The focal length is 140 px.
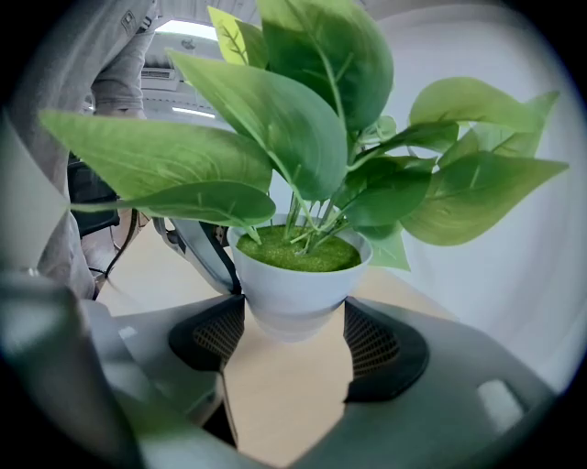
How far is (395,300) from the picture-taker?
377 mm

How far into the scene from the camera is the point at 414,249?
50.6 cm

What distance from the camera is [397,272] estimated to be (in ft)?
1.814

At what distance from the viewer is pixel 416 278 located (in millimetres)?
481

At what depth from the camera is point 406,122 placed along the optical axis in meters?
0.486

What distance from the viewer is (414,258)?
502mm

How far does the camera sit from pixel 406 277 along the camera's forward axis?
519 mm

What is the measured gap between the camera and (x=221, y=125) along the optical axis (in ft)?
10.417
